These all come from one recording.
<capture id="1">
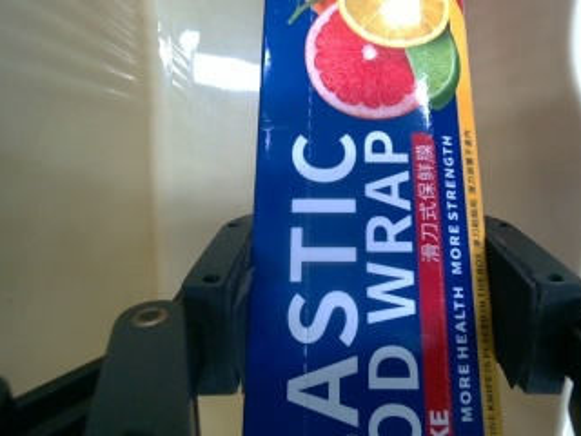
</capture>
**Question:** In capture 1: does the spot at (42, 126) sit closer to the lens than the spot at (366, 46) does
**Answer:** no

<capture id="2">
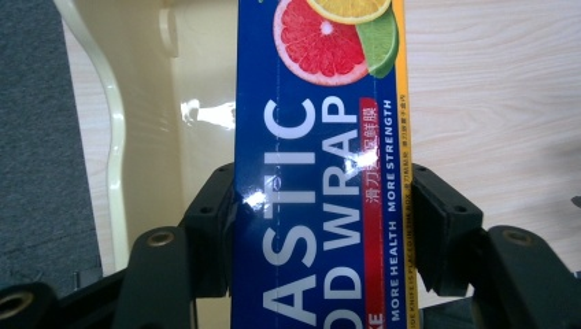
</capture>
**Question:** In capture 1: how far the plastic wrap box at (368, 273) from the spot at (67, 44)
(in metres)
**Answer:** 0.132

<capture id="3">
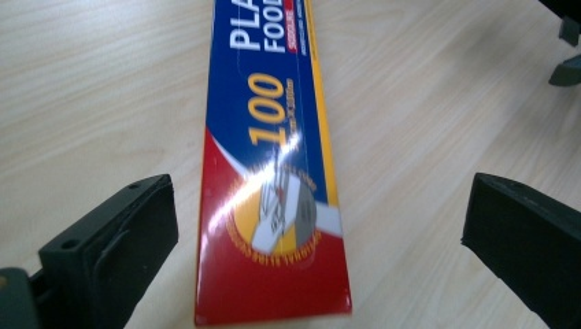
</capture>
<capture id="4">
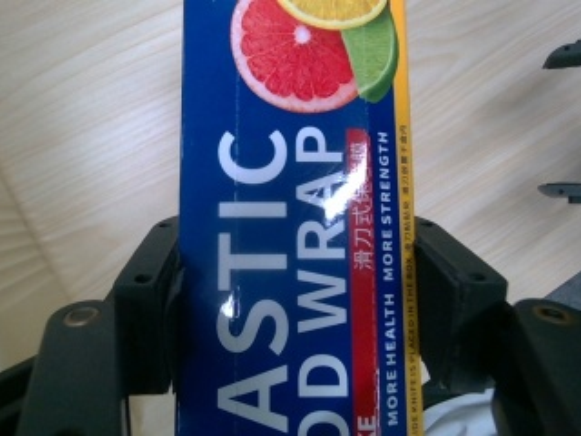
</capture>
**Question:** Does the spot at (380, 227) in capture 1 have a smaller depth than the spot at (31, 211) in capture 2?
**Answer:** yes

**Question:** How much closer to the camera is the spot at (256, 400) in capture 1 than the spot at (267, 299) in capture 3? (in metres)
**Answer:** 0.043

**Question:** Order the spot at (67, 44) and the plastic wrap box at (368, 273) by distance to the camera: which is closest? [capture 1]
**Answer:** plastic wrap box at (368, 273)

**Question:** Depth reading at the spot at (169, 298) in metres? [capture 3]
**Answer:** 0.134

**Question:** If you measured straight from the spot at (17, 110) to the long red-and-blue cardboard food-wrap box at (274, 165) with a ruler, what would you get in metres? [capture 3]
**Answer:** 0.134

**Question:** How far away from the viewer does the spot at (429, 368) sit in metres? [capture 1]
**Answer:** 0.079

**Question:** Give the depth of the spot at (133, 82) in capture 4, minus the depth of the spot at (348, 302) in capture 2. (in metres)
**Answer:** 0.192

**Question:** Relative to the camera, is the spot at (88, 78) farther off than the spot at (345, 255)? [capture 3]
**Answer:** yes

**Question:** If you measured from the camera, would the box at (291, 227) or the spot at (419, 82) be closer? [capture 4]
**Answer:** box at (291, 227)

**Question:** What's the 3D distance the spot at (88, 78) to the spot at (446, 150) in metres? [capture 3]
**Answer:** 0.234

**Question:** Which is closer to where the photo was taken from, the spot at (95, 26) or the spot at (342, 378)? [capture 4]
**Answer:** spot at (342, 378)

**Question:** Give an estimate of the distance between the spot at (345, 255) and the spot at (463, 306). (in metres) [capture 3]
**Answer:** 0.087

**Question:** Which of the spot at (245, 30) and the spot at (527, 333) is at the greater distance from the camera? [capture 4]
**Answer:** spot at (245, 30)

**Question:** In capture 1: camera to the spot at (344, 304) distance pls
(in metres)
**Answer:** 0.083

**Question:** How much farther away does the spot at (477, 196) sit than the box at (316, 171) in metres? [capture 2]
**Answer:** 0.326

